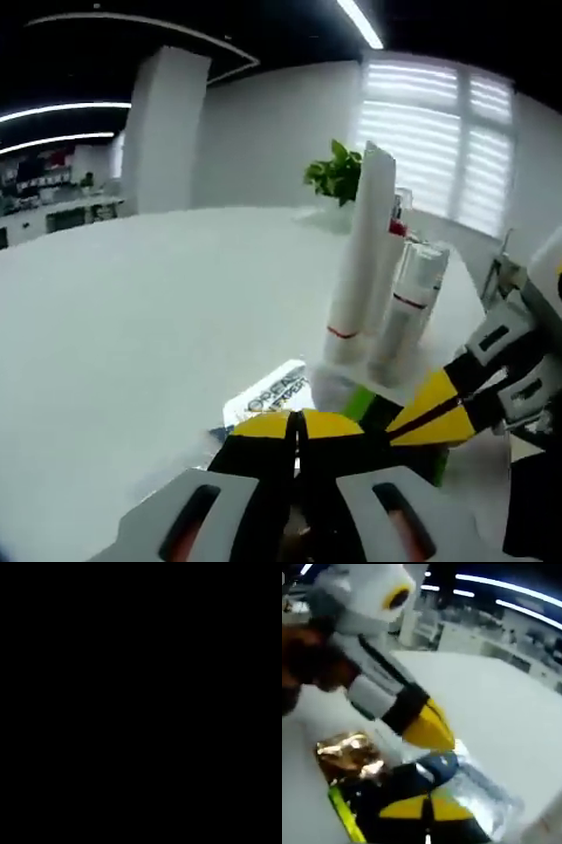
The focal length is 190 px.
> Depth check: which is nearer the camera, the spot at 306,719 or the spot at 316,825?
Going with the spot at 316,825.
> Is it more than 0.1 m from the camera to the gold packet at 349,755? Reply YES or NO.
YES.
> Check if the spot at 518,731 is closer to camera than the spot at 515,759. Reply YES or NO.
NO.
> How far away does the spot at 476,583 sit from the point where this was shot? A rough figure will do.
I'd say 3.96 m.
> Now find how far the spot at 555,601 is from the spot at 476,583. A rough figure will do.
It comes to 2.05 m.
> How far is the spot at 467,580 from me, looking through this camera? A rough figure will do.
I'd say 4.00 m.
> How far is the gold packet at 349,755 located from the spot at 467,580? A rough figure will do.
Roughly 5.23 m.
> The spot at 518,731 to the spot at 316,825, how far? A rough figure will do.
About 0.34 m, straight-line.
